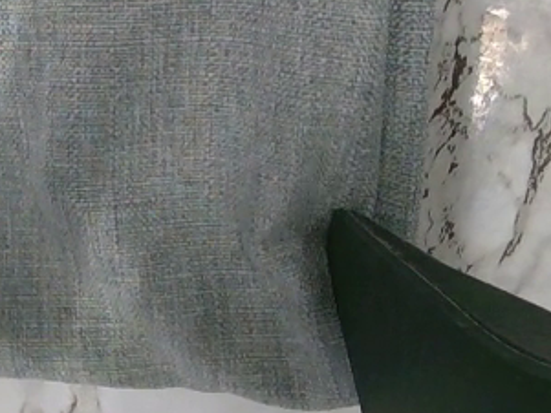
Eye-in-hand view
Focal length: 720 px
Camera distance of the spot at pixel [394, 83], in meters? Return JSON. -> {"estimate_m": 0.14}
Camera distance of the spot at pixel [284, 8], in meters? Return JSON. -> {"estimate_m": 0.14}
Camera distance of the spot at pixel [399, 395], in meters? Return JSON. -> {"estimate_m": 0.11}
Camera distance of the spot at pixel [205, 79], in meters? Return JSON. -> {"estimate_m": 0.14}
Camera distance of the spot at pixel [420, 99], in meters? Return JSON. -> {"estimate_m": 0.14}
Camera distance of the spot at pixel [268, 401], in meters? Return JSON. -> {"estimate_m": 0.16}
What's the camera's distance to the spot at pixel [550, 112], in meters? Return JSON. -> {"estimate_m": 0.15}
